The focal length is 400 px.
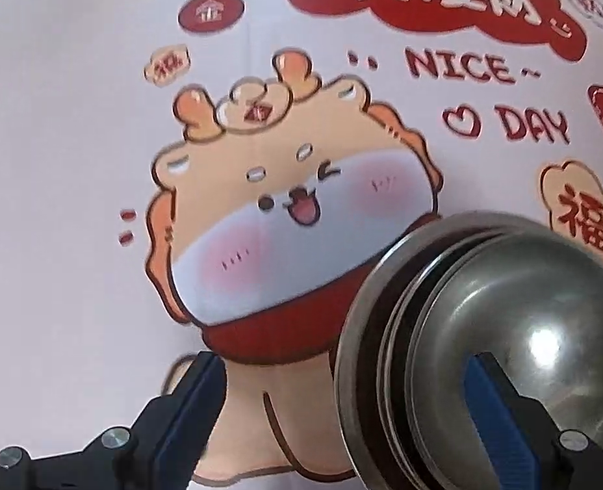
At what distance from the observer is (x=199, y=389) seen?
0.098 m

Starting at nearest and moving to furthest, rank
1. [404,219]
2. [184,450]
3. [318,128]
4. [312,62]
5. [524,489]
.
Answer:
[524,489]
[184,450]
[404,219]
[318,128]
[312,62]

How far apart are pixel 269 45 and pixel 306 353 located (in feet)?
0.714

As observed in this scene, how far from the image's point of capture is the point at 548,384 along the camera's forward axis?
0.129 metres

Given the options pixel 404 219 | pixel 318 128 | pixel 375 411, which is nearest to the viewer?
pixel 375 411

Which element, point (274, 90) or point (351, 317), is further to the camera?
point (274, 90)

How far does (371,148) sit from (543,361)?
16.0cm

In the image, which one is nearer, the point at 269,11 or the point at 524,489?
the point at 524,489

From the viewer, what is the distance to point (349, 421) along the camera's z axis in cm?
13.9

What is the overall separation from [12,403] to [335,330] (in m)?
0.200

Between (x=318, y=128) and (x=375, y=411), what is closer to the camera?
(x=375, y=411)

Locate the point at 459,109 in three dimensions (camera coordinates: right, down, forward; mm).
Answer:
(110, -97, 256)

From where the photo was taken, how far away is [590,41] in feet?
1.017

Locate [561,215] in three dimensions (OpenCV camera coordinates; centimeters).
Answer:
(17.5, -2.1, 23.0)

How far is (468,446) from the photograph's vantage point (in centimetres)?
12.0

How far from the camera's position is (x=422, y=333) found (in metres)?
0.134

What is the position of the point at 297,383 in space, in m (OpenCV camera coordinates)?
(-0.003, 0.069, 0.192)

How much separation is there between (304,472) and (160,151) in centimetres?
20.2

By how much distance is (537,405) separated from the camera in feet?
0.256

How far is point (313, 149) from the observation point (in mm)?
239

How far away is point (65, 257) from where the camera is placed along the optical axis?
0.693ft

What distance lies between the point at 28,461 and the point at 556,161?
0.327m

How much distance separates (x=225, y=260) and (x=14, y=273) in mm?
143
